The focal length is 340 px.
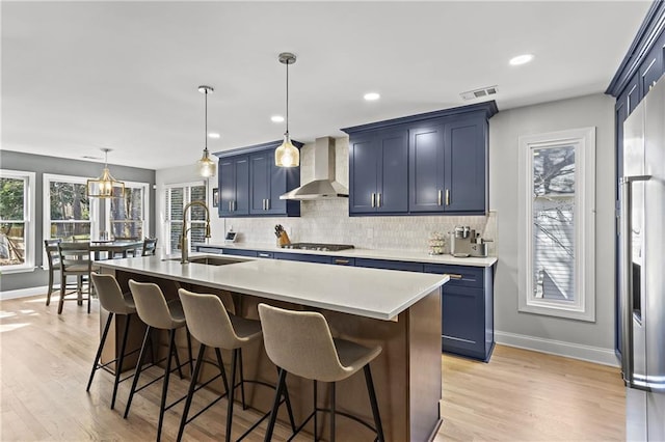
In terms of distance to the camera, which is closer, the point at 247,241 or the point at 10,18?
the point at 10,18

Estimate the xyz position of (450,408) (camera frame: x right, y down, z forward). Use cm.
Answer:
(82, 131, 239)

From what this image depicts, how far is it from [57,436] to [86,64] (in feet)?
8.38

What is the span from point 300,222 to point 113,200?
439cm

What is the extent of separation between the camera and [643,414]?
1335 millimetres

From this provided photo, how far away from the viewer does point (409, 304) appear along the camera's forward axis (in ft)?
5.27

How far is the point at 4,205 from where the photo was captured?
5.67 m

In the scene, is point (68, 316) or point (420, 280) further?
point (68, 316)

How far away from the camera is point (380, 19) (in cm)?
201

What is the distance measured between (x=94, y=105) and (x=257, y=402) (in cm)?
329

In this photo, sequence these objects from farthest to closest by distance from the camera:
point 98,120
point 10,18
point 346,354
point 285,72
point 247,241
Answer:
1. point 247,241
2. point 98,120
3. point 285,72
4. point 10,18
5. point 346,354

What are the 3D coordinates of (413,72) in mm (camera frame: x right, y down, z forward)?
(641, -1187, 2729)

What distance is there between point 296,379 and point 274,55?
220cm

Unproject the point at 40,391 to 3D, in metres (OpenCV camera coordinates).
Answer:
(-2.26, 1.32, 2.65)

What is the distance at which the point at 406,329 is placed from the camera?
174 cm

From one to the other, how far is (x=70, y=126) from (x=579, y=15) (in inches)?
205

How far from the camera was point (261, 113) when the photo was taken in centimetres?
380

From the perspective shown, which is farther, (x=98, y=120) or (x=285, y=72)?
(x=98, y=120)

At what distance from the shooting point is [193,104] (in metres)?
3.48

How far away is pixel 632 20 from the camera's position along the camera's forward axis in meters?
2.03

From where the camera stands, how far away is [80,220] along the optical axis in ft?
21.6

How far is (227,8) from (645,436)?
9.06ft

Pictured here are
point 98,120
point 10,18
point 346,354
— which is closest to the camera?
point 346,354
